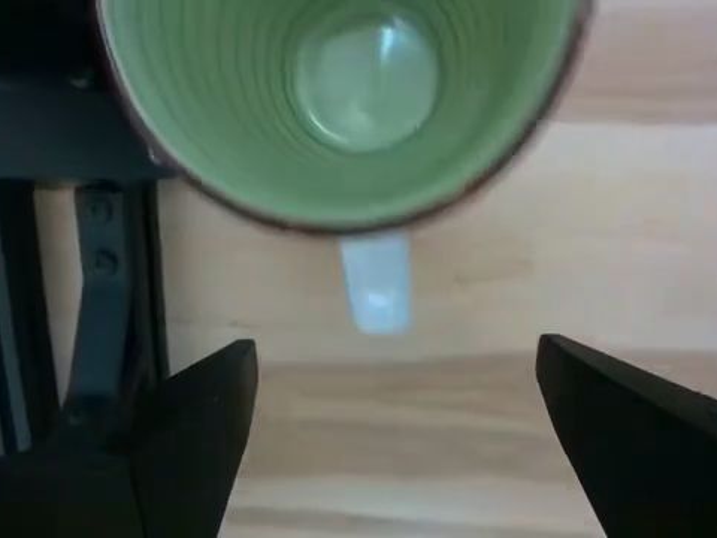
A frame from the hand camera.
For a straight-on approach to the light-green mug located at (342, 105), what lateral and vertical repositioning does the gripper need first? Tell me briefly.
0.013 m to the left and 0.053 m up.
The light-green mug located at (342, 105): still ahead of the fingertips after they advance 0.2 m in the direction they face? Answer yes or no.
No
